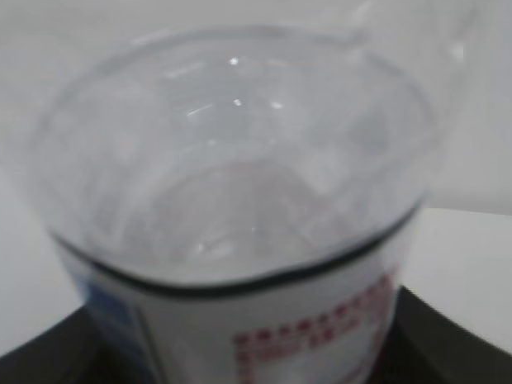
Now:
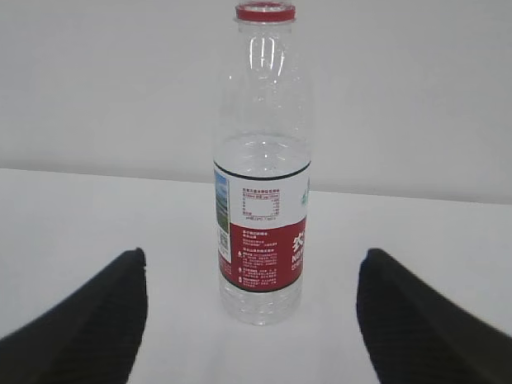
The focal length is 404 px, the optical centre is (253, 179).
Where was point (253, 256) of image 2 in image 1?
out of view
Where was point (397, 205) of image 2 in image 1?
[481, 228]
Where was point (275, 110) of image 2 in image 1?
out of view
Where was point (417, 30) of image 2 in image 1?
out of view
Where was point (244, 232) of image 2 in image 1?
out of view
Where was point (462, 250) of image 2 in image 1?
out of view
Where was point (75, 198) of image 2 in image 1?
out of view
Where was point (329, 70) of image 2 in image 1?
out of view
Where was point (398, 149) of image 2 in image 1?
[483, 134]
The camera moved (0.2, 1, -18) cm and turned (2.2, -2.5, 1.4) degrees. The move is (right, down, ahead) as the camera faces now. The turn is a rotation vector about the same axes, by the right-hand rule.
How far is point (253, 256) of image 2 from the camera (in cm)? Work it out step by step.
Match in image 1: out of view, so can't triangulate
Depth by eye ~ 25.8 cm
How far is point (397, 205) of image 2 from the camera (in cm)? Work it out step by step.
Match in image 1: (481, 228)
Lens distortion: small
Without the rotation = (481, 228) rotated by (-2.2, 2.5, -1.4) degrees = (508, 239)
Parallax in x = 508 - 397 = 111 px
Pixels from centre = 508 - 253 = 255 px
Depth = (focal length * move right - pixels from centre * move ahead) / parallax = (404 * 0.2 - 255 * (-18)) / 111 = (80.8 - (-4590)) / 111 = 4670.8 / 111 = 42.1 cm
